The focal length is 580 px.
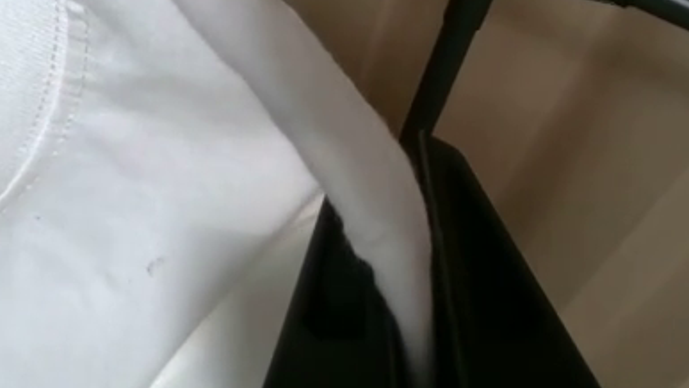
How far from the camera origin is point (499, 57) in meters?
0.543

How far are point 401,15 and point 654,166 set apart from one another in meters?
0.275

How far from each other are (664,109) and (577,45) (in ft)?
0.304

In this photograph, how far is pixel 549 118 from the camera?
56.0cm

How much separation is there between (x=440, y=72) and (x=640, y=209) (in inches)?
13.00

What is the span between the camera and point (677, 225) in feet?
1.791

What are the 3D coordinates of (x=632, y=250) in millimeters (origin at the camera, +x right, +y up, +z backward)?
(293, -57, -579)

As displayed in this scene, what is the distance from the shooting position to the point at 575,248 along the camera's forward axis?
2.018ft

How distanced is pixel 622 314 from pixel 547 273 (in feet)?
0.306

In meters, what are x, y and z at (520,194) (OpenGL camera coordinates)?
(0.192, -0.001, -0.624)

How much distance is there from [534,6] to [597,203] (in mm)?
208

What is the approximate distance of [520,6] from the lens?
50.8 centimetres

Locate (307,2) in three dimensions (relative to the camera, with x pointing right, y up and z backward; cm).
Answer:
(-3.6, 19.0, -57.1)

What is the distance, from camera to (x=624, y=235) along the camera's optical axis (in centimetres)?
57.4

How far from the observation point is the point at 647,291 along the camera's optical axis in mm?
609

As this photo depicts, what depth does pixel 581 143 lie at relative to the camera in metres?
0.553

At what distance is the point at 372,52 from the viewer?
599 mm

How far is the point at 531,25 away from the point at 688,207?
0.224 meters
